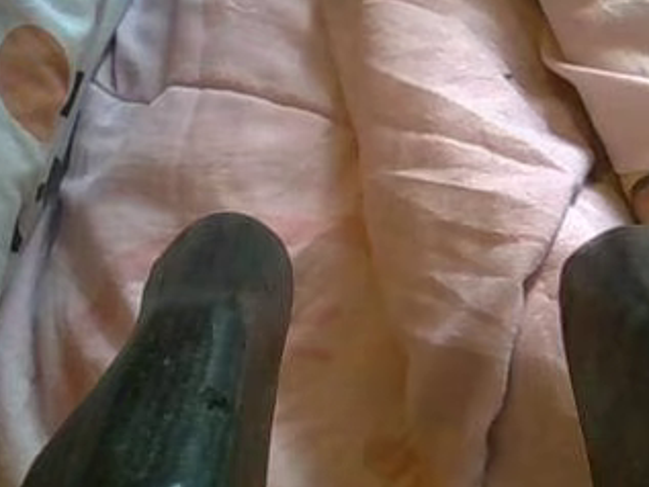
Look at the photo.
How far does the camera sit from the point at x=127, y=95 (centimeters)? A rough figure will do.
The camera is 28 cm from the point at x=127, y=95.
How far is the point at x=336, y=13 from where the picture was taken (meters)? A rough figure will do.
Somewhere near 0.26 m.
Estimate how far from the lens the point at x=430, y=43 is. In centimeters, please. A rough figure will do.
Roughly 23 cm from the viewpoint.
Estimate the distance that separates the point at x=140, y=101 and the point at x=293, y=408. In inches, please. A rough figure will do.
My estimate is 5 in.
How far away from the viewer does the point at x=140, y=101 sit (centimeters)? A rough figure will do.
I'd estimate 27 cm.
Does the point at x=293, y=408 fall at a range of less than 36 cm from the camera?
yep
